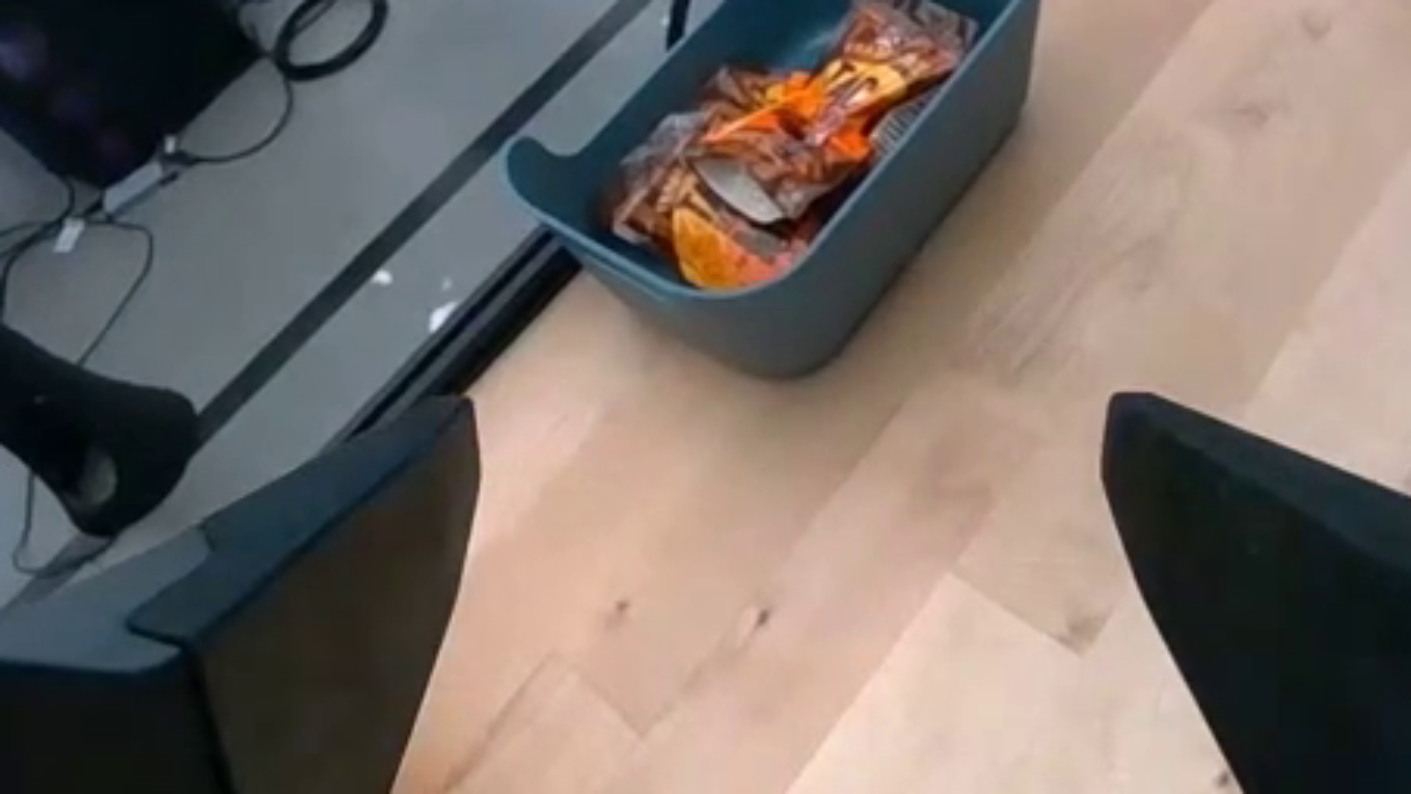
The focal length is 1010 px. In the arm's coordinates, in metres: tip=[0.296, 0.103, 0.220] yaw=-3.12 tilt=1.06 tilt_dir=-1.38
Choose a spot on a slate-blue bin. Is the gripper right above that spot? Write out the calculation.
Slate-blue bin: at (932, 113)
Going straight down, the gripper lands: below the picture
Offset right in the picture ≈ 0.032 m
Offset up in the picture ≈ 0.203 m
Picture right, in the arm's axes = (cos(yaw), sin(yaw)) = (cos(-3.12), sin(-3.12)) = (-1.000, -0.022)
Picture up, in the arm's axes = (-sin(yaw), cos(yaw)) = (0.022, -1.000)
Move = offset right × picture right + offset up × picture up = 0.032 × (-1.000, -0.022) + 0.203 × (0.022, -1.000) = (-0.028, -0.204) m
Goal = tip + move = (0.296, 0.103) + (-0.028, -0.204) = (0.268, -0.101) m
Distance to move = √((-0.028)² + (-0.204)²) = 0.206 m
Lined up (within 0.02 m)? 0.206 ≥ 0.02, so no
